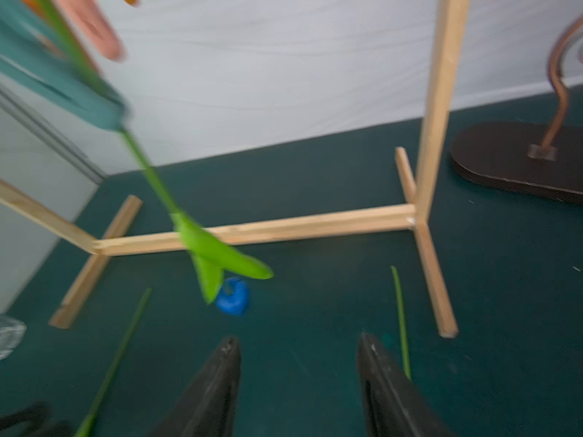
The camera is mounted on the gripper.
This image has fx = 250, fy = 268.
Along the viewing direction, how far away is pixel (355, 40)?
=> 0.421 meters.
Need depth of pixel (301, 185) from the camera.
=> 0.482 meters.
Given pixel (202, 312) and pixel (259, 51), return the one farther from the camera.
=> Pixel (259, 51).
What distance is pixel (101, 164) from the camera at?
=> 0.727 meters.
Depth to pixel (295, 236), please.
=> 0.401 meters.
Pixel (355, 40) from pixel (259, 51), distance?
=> 0.177 meters.
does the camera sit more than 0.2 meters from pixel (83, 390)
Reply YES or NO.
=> YES.
